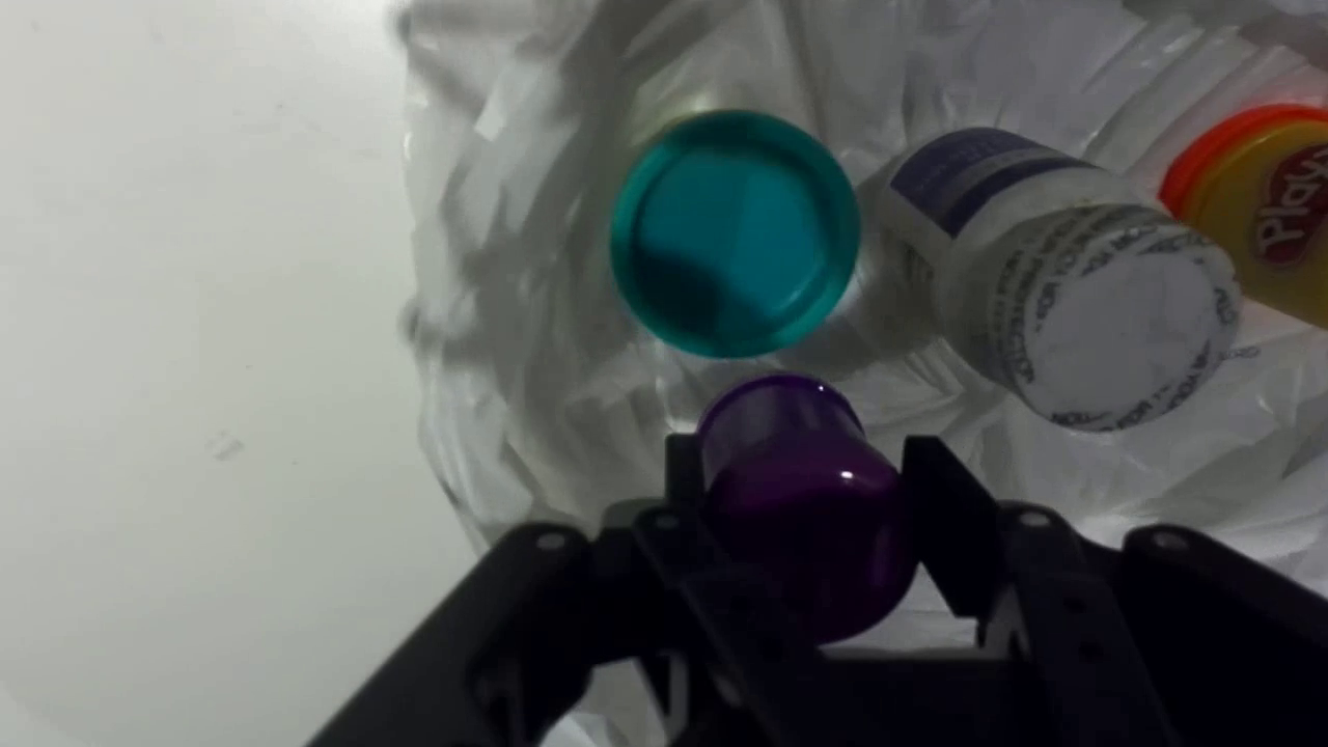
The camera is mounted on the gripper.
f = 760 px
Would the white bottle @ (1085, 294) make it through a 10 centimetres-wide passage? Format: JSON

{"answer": true}

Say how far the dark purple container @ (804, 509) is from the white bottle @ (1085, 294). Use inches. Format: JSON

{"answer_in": 2.4}

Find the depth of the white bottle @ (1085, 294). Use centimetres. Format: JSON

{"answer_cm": 12.9}

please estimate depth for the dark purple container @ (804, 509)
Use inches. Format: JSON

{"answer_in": 5.5}

